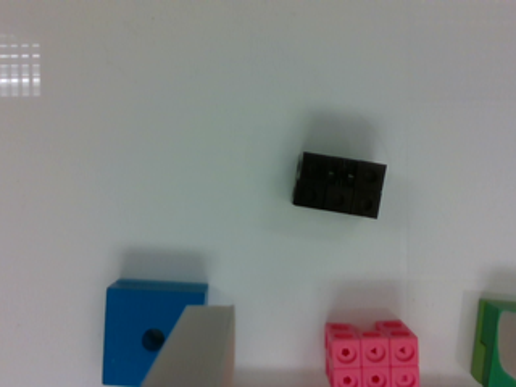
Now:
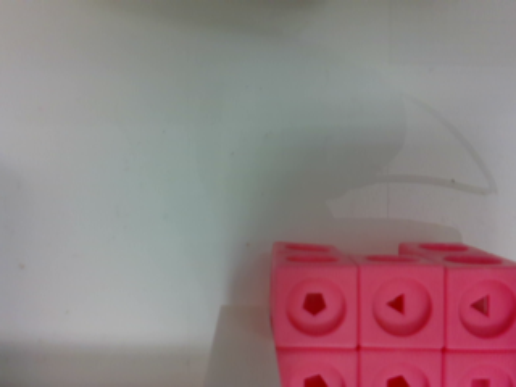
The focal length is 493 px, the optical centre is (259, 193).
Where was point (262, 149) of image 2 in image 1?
[327, 277]
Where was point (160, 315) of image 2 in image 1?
[287, 345]
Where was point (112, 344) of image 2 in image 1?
[268, 356]
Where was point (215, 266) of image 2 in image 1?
[309, 325]
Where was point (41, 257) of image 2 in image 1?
[240, 321]
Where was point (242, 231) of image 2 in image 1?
[320, 311]
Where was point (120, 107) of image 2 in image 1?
[270, 261]
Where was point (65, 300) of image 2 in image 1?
[250, 338]
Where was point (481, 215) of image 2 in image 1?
[419, 304]
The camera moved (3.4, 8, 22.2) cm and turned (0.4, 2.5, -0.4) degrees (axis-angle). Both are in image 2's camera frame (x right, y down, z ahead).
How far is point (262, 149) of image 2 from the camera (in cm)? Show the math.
Same point in image 1: (327, 277)
Lens distortion: small
Corrected for the turn = (327, 277) rotated by (-0.4, -2.5, 0.4) degrees = (305, 281)
Disparity in y = 281 - 149 = 132 px
Pixels from centre = 281 - 193 = 88 px
Depth = (focal length * move down - pixels from centre * move ahead) / disparity = (493 * 8 - 88 * 22.2) / 132 = (3944 - 1953.6) / 132 = 1990.4 / 132 = 15.1 cm
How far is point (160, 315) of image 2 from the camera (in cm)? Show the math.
Same point in image 1: (287, 345)
Lens distortion: small
Corrected for the turn = (287, 345) rotated by (-0.4, -2.5, 0.4) degrees = (264, 349)
Disparity in x = 264 - 160 = 104 px
Pixels from centre = 264 - 259 = 5 px
Depth = (focal length * move right - pixels from centre * move ahead) / disparity = (493 * 3.4 - 5 * 22.2) / 104 = (1676.2 - 111) / 104 = 1565.2 / 104 = 15.1 cm
